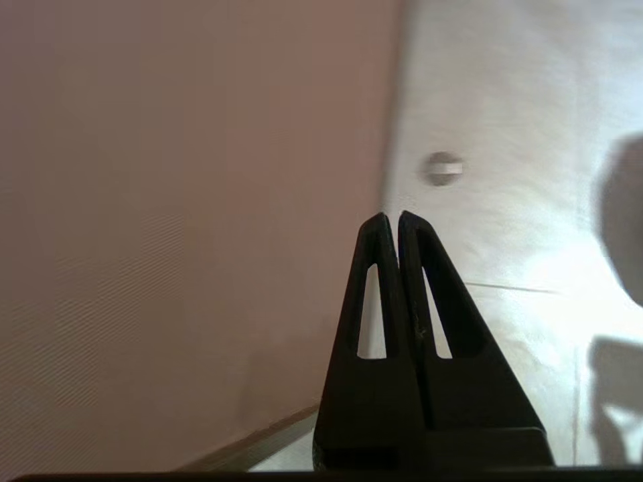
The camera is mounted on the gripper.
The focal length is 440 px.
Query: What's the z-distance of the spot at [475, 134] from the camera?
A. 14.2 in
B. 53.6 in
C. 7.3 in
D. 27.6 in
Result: D. 27.6 in
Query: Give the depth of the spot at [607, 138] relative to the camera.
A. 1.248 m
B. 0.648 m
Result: B. 0.648 m
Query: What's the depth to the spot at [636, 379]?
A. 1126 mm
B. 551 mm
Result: B. 551 mm
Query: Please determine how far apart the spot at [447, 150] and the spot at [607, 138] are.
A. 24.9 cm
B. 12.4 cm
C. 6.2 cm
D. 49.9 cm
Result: A. 24.9 cm
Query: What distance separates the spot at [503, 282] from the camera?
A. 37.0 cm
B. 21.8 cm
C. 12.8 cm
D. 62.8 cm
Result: D. 62.8 cm
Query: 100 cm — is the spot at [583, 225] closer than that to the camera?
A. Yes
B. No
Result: A. Yes
